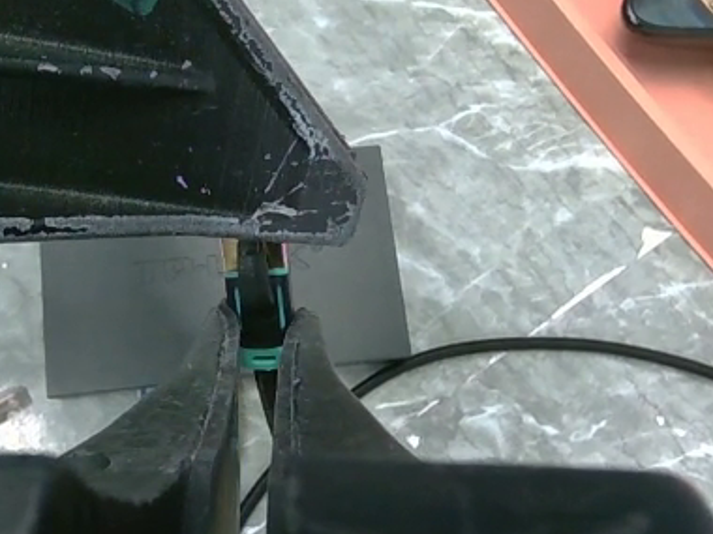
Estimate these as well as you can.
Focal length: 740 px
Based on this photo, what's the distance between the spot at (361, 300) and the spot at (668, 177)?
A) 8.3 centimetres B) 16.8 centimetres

B

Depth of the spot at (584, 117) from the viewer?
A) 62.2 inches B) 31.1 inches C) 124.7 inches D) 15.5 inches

D

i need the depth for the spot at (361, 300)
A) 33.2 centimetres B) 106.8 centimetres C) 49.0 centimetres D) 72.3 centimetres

A

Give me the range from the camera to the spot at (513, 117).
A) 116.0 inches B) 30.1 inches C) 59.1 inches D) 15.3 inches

D

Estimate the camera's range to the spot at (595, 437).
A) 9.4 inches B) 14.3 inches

B

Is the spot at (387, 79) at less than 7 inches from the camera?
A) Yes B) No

B

